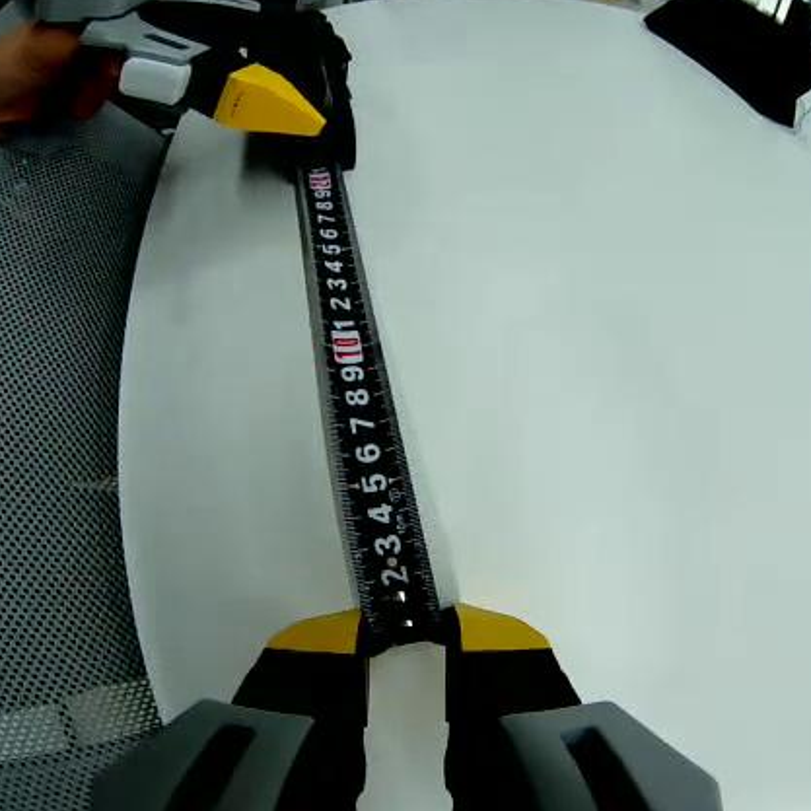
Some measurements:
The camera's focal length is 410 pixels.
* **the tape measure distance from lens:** 11.1 cm.
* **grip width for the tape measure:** 2.2 cm.
